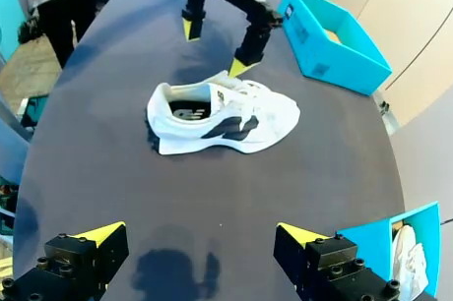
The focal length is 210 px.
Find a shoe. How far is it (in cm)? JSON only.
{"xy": [222, 118], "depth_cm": 30.0}
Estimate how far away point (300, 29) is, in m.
0.48
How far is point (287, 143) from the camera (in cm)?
40.1
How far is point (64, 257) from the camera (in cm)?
6.2
